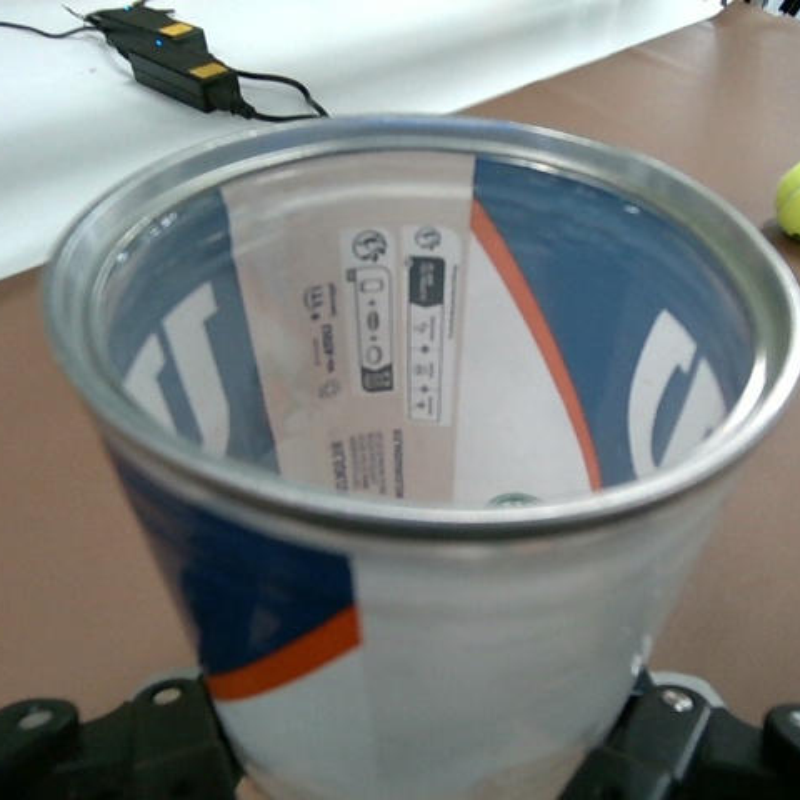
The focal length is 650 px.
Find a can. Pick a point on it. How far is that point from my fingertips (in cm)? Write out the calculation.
Where the fingertips would meet: at (434, 651), depth ≈ 16.4 cm
Can: at (430, 382), depth ≈ 15.5 cm
Ahead = object depth - fingertip depth = 15.5 - 16.4 = -0.9 cm
Right of the fingertips ≈ 0.0 cm
Down from the fingertips ≈ -6.8 cm
Total distance = √(ahead² + right² + down²) = √((-0.9)² + 0.0² + (-6.8)²) = 6.9 cm
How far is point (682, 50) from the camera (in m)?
0.810
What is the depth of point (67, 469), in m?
0.317
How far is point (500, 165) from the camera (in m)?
0.131
